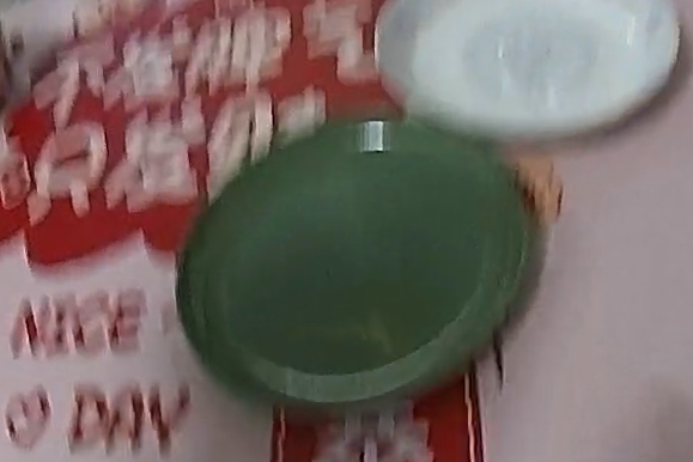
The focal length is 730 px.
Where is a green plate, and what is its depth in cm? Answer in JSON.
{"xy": [356, 263], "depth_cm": 36.4}
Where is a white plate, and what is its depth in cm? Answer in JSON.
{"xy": [522, 36], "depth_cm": 43.2}
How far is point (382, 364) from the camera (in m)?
0.335
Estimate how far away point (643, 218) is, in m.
0.362
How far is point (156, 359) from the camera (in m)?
0.360
